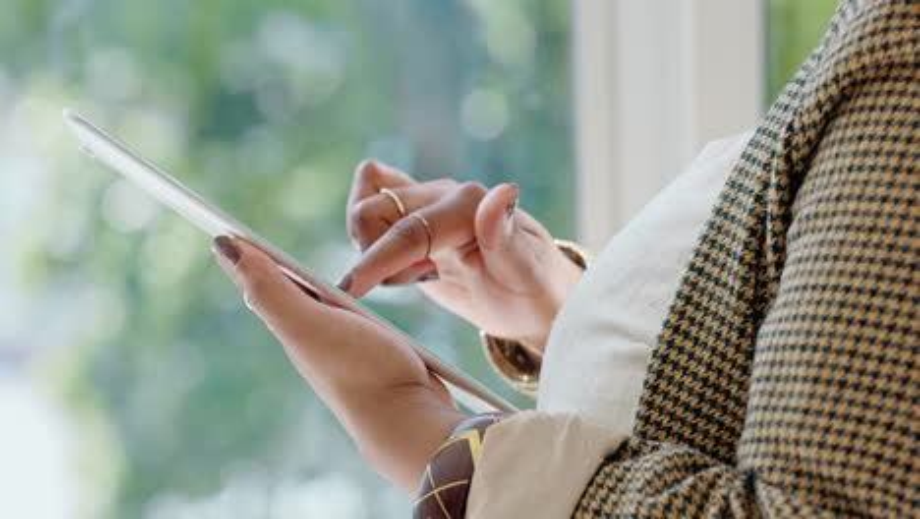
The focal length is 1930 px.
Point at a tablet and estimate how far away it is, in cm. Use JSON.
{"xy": [280, 256], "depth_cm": 82.0}
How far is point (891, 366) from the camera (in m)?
0.638
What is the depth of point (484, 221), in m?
0.974
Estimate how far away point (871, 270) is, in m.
0.643
